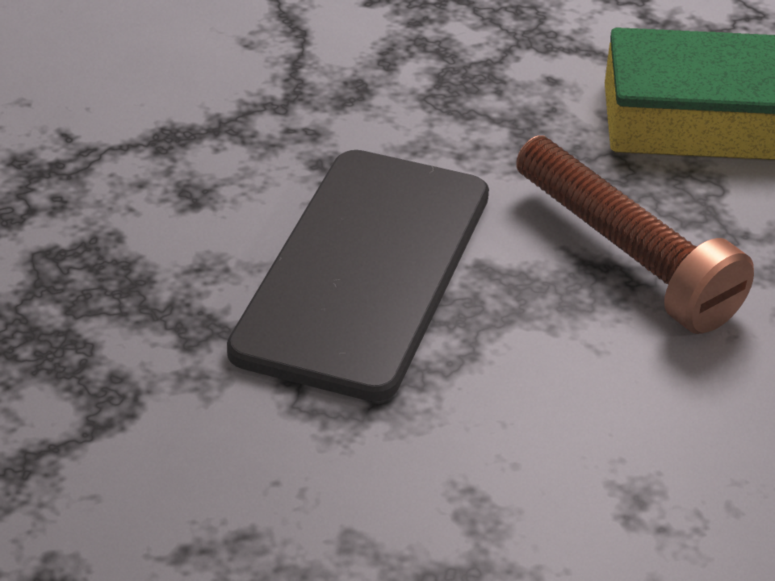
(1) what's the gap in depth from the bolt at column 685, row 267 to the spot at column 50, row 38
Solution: About 0.169 m
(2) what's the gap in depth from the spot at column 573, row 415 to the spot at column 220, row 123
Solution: About 0.138 m
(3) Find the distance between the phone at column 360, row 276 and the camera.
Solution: About 0.764 m
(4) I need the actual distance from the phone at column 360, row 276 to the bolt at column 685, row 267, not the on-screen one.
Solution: About 0.131 m
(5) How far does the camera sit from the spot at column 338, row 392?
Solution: About 0.721 m
